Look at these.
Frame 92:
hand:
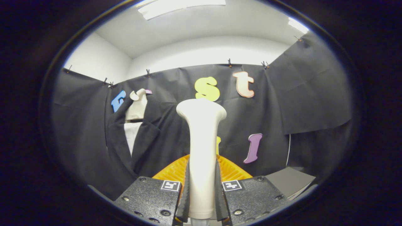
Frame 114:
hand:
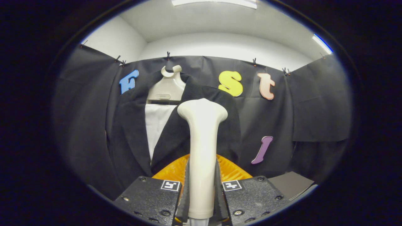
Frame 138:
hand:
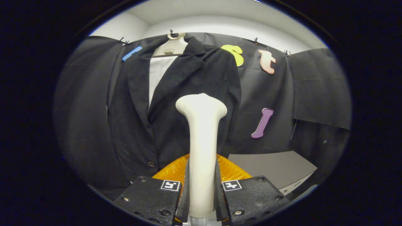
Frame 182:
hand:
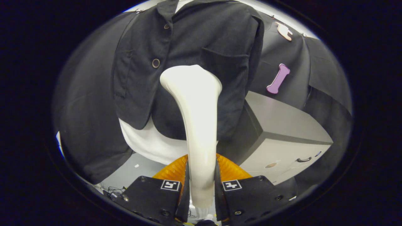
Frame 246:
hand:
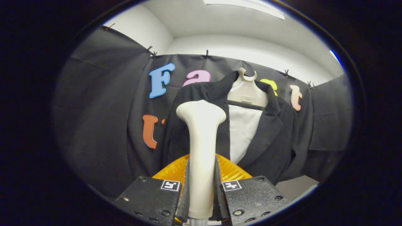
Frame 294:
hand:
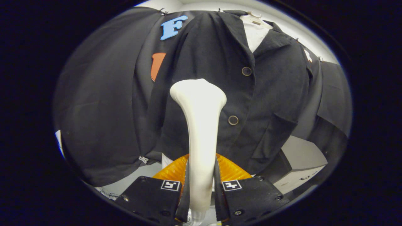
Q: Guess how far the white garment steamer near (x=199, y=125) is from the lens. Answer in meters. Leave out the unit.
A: 0.123
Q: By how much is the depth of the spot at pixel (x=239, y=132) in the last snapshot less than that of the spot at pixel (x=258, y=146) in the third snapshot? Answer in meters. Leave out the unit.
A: 0.583
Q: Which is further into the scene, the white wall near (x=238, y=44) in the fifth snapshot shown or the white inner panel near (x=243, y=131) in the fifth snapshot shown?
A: white wall
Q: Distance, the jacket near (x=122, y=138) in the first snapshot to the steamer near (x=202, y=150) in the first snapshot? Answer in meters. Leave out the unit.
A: 0.336
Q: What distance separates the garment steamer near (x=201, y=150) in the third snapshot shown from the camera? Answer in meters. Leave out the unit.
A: 0.115
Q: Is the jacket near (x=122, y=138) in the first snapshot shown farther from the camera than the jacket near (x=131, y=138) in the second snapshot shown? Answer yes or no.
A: Yes
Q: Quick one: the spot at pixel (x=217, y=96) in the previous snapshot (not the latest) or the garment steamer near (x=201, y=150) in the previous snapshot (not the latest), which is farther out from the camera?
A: spot at pixel (x=217, y=96) in the previous snapshot (not the latest)
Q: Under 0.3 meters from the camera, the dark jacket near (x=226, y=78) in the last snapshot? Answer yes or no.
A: Yes
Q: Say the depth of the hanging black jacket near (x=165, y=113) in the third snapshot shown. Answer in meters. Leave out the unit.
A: 0.224
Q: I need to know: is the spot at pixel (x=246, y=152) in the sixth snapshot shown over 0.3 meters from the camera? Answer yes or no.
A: No
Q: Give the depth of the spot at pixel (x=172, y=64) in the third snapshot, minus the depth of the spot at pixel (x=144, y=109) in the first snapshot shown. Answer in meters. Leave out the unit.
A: -0.101
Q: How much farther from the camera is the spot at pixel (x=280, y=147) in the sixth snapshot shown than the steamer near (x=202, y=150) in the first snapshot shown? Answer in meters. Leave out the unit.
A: 0.106
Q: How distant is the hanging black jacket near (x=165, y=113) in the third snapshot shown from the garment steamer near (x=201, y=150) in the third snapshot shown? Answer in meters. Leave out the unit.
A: 0.149
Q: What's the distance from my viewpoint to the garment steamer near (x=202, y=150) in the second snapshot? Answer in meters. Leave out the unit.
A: 0.114
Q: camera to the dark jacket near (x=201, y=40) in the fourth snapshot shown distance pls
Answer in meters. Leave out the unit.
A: 0.144
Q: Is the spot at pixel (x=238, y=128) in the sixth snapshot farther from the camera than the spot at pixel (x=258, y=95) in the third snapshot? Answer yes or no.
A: No
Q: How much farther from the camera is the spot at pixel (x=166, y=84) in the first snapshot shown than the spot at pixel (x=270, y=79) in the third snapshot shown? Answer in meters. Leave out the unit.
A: 0.168
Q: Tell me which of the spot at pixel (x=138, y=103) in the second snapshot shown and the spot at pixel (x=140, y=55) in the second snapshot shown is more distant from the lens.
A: spot at pixel (x=140, y=55) in the second snapshot shown
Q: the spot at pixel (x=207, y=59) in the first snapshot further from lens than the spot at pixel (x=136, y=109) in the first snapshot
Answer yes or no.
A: Yes
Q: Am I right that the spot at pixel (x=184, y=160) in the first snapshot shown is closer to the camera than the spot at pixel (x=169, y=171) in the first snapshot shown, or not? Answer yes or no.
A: No
